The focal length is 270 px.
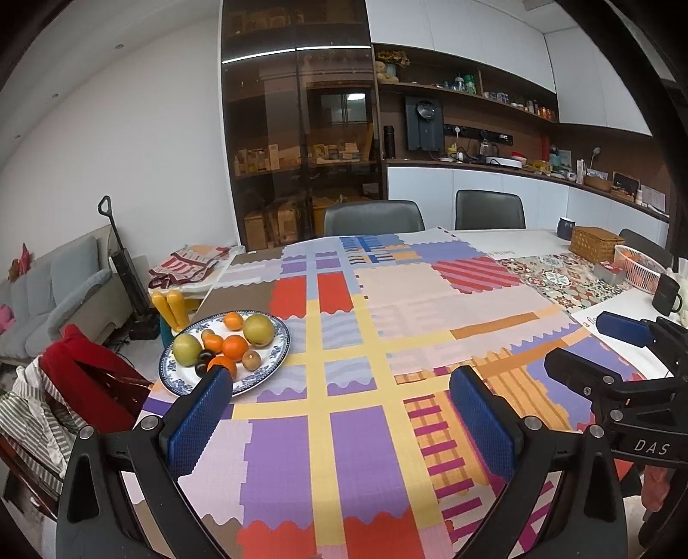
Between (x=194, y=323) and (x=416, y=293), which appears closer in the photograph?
(x=194, y=323)

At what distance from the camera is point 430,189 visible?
130.8cm

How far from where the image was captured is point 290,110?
1.163 meters

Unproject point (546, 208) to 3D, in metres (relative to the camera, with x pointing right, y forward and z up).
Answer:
(1.487, 1.414, 0.610)

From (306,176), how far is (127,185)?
4.634 feet

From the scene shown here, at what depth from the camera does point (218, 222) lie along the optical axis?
1.635 metres

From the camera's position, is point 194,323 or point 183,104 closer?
point 194,323

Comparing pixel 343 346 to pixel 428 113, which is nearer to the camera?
pixel 343 346

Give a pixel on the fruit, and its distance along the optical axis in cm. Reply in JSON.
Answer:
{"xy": [234, 346], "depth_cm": 34.7}

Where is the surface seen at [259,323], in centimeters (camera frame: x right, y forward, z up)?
(-11.9, 37.4, -4.5)

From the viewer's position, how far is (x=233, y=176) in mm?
1259

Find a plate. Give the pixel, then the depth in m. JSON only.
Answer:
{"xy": [282, 348], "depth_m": 0.368}

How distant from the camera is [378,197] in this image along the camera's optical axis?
4.782 ft

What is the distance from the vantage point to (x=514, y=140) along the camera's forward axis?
5.127 ft

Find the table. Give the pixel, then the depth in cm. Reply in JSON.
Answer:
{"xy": [366, 452], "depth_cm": 23.1}

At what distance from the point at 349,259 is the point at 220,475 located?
581 mm

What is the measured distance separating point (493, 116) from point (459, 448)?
2.254 meters

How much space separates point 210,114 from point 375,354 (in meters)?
1.811

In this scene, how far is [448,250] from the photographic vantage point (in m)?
0.718

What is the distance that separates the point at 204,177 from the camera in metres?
1.480
